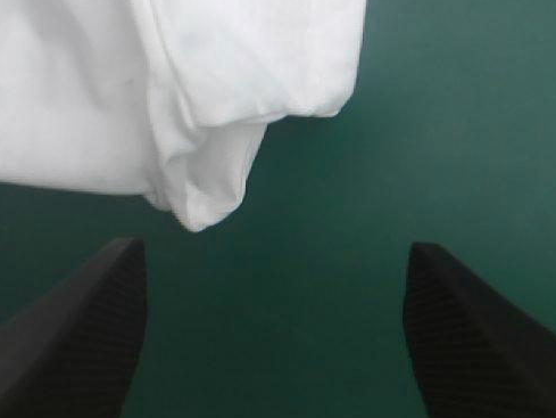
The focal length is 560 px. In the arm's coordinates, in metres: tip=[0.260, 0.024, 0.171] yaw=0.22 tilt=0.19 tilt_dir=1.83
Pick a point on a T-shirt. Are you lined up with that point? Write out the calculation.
T-shirt: pixel (109, 39)
Going straight down, the gripper lands at: (274, 172)
Offset right in the image ≈ -0.061 m
Offset up in the image ≈ 0.049 m
Image right, in the arm's axes = (cos(yaw), sin(yaw)) = (cos(0.22), sin(0.22)) = (0.976, 0.218)
Image up, in the arm's axes = (-sin(yaw), cos(yaw)) = (-0.218, 0.976)
Move = offset right · image right + offset up · image up = -0.061 · (0.976, 0.218) + 0.049 · (-0.218, 0.976) = (-0.070, 0.035) m
Target = tip + move = (0.260, 0.024) + (-0.070, 0.035) = (0.190, 0.059) m
Distance to move = √((-0.070)² + 0.035²) = 0.078 m
Lined up (within 0.02 m)? 0.078 ≥ 0.02, so no
